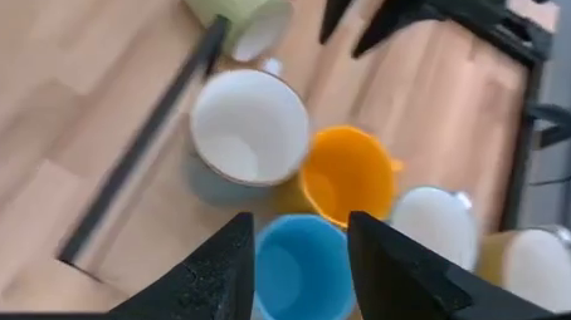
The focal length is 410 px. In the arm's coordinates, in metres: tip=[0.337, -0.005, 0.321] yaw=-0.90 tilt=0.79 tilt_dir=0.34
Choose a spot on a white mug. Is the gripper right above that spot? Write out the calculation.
White mug: at (430, 216)
Where the gripper would land: (169, 292)
Error right in the image ≈ 0.196 m
Error up in the image ≈ 0.059 m
Image right, in the arm's axes = (cos(yaw), sin(yaw)) = (cos(-0.90), sin(-0.90)) = (0.622, -0.783)
Image up, in the arm's axes = (-sin(yaw), cos(yaw)) = (0.783, 0.622)
Move = error right · image right + error up · image up = 0.196 · (0.622, -0.783) + 0.059 · (0.783, 0.622) = (0.168, -0.117) m
New position = tip + move = (0.337, -0.005) + (0.168, -0.117) = (0.505, -0.122) m
Length of the move = √(0.168² + (-0.117)²) = 0.205 m
Lined up (within 0.02 m)? 0.205 ≥ 0.02, so no
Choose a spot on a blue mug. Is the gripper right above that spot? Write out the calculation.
Blue mug: at (304, 291)
Where the gripper would land: (169, 292)
Error right in the image ≈ 0.116 m
Error up in the image ≈ 0.000 m
Image right, in the arm's axes = (cos(yaw), sin(yaw)) = (cos(-0.90), sin(-0.90)) = (0.622, -0.783)
Image up, in the arm's axes = (-sin(yaw), cos(yaw)) = (0.783, 0.622)
Move = error right · image right + error up · image up = 0.116 · (0.622, -0.783) + 0.000 · (0.783, 0.622) = (0.072, -0.091) m
New position = tip + move = (0.337, -0.005) + (0.072, -0.091) = (0.409, -0.096) m
Length of the move = √(0.072² + (-0.091)²) = 0.116 m
Lined up (within 0.02 m)? 0.116 ≥ 0.02, so no
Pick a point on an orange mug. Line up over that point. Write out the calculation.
Orange mug: at (343, 181)
Where the gripper would land: (169, 292)
Error right in the image ≈ 0.154 m
Error up in the image ≈ 0.107 m
Image right, in the arm's axes = (cos(yaw), sin(yaw)) = (cos(-0.90), sin(-0.90)) = (0.622, -0.783)
Image up, in the arm's axes = (-sin(yaw), cos(yaw)) = (0.783, 0.622)
Move = error right · image right + error up · image up = 0.154 · (0.622, -0.783) + 0.107 · (0.783, 0.622) = (0.180, -0.054) m
New position = tip + move = (0.337, -0.005) + (0.180, -0.054) = (0.517, -0.059) m
Length of the move = √(0.180² + (-0.054)²) = 0.188 m
Lined up before moving (within 0.02 m)? 0.188 ≥ 0.02, so no
